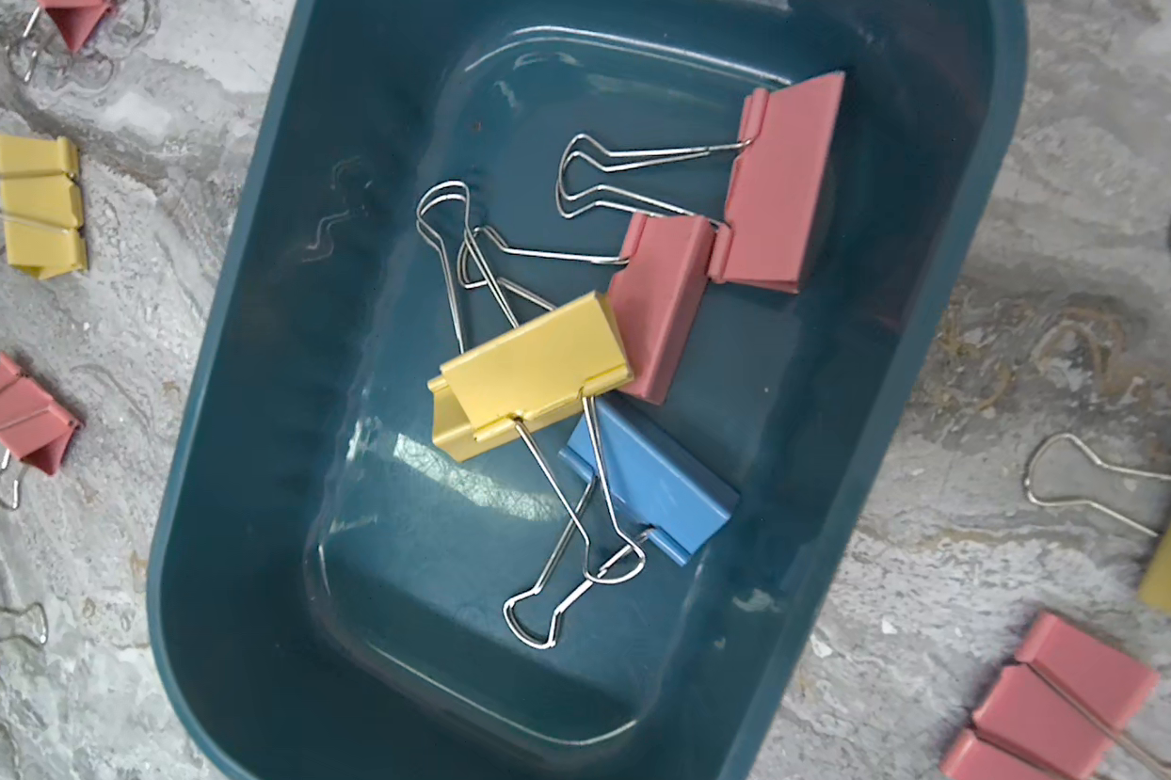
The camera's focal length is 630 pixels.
> Suppose the pink clip at <778, 168> gets flicked horizontally so it leaves the picture as soon as possible. Does it go right or left?
right
> If you slide a sheet of paper down over the printed photo from its top edge, which of the pink clip at <778, 168> or the blue clip at <671, 494> gets hidden first?
the pink clip
> In a Cartesian frame with y pointing up over the image, would subtracting the y of the blue clip at <671, 494> from the y of the pink clip at <778, 168> give a negative or positive number?
positive
